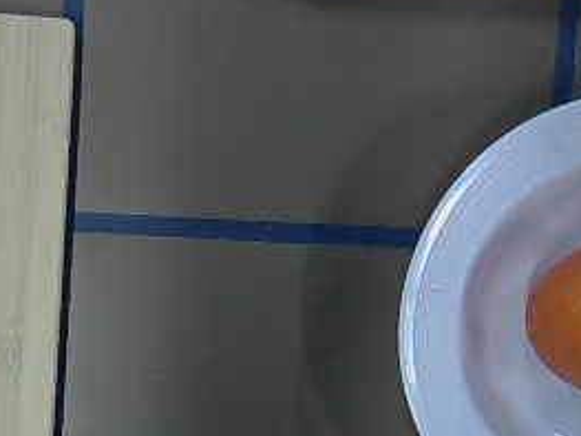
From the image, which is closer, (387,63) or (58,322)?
(58,322)

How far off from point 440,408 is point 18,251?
217 mm

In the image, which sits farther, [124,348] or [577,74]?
[577,74]

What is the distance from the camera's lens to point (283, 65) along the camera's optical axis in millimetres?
514

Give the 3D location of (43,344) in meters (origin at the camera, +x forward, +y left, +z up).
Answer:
(0.485, 0.120, -0.061)

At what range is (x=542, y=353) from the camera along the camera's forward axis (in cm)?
50.8

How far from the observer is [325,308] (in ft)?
1.701

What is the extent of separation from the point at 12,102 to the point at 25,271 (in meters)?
0.080

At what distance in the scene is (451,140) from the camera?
52.8 cm

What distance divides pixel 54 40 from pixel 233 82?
8.9 cm

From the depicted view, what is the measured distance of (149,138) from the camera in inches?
19.86

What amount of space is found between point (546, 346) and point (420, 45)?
15.8 cm

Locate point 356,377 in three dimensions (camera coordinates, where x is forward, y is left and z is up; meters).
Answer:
(0.521, -0.034, -0.081)

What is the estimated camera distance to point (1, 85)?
482 millimetres

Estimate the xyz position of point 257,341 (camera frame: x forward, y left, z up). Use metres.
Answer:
(0.513, 0.016, -0.062)

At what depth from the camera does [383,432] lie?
0.523 m

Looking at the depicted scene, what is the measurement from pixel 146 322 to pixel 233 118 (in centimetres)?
10.9

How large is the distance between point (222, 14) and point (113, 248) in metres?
0.125

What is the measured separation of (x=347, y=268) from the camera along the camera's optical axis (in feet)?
1.707

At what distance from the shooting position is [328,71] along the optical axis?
518mm

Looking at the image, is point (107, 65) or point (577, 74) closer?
point (107, 65)
